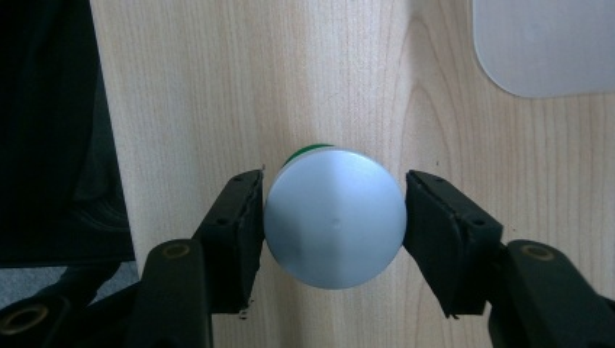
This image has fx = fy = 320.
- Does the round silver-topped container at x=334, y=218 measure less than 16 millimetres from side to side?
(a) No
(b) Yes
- a
